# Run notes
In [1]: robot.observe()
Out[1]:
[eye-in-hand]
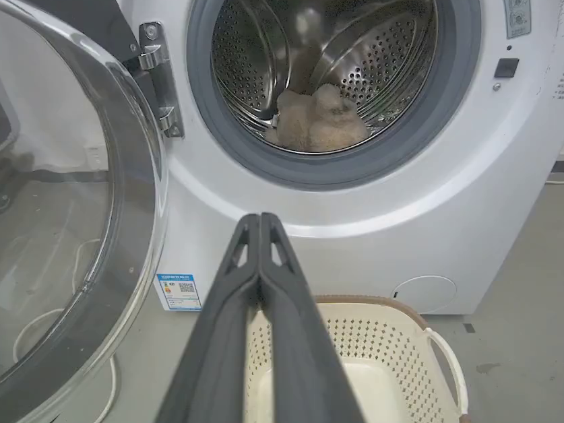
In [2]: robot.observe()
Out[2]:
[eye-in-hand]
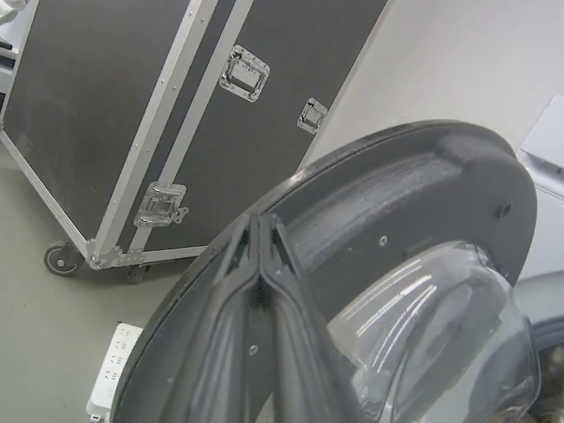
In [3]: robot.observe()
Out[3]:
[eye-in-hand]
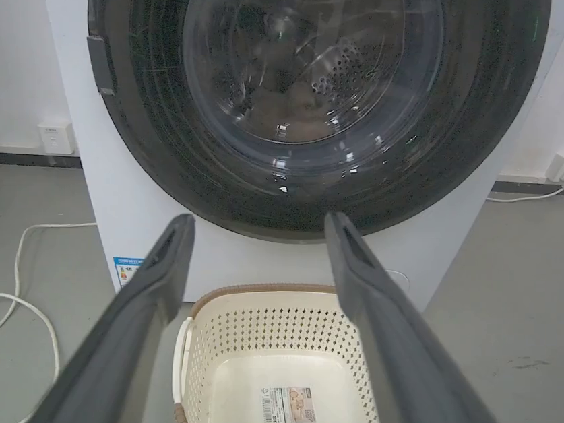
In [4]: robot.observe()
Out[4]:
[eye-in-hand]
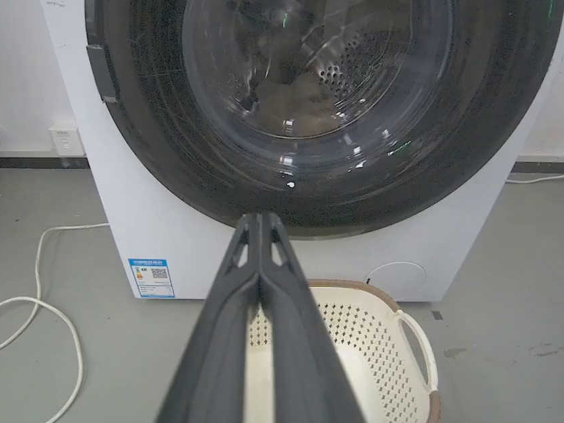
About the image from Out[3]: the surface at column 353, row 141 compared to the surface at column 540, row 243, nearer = The surface at column 353, row 141
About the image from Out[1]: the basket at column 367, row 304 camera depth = 53.6 cm
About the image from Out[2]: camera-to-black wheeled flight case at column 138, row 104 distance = 74.3 cm
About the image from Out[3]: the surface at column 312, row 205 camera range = 45.9 cm
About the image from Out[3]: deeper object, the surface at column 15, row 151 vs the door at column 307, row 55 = The surface at column 15, row 151
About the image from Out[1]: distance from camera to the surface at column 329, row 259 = 55.9 cm
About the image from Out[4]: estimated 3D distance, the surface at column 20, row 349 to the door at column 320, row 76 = 71.2 cm
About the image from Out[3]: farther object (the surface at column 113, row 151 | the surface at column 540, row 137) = The surface at column 540, row 137
